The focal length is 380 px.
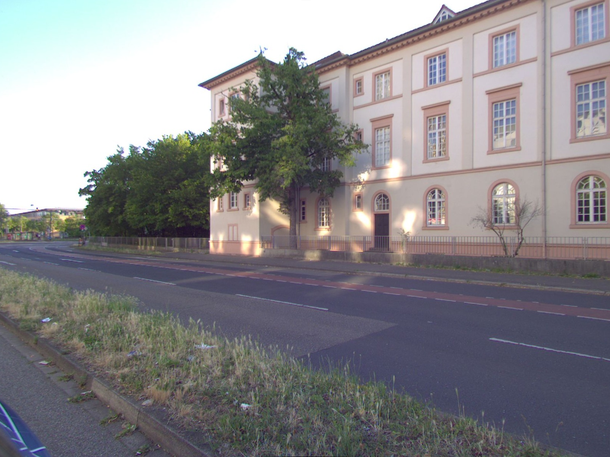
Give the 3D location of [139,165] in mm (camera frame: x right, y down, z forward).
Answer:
(-15923, -5910, 36801)

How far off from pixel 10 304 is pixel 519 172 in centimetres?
1986

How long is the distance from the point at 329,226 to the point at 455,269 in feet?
36.4

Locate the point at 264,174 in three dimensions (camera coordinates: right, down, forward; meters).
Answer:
(-2.32, -3.02, 22.05)

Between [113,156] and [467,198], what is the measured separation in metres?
36.8

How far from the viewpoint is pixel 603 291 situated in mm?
10491

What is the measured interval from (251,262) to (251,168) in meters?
5.37

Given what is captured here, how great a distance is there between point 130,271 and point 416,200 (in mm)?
15389

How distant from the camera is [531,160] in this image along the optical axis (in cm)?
1809

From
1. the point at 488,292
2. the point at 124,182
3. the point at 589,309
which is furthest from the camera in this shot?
the point at 124,182

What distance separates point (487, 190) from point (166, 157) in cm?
2673

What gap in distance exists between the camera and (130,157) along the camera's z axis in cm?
4054

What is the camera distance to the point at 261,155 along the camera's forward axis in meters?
25.5

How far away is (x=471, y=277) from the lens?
13675mm

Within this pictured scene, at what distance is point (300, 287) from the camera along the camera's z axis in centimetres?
1118

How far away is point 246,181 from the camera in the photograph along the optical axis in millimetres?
26320

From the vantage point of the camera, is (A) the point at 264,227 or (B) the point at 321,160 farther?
(A) the point at 264,227

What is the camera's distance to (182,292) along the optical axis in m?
10.0

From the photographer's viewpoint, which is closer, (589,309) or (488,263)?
(589,309)

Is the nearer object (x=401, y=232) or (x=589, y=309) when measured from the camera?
(x=589, y=309)

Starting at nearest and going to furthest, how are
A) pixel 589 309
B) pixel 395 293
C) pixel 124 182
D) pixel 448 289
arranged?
pixel 589 309 → pixel 395 293 → pixel 448 289 → pixel 124 182

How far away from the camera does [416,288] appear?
11632 mm

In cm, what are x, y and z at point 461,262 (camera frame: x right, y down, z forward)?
(665, 143, 1614)
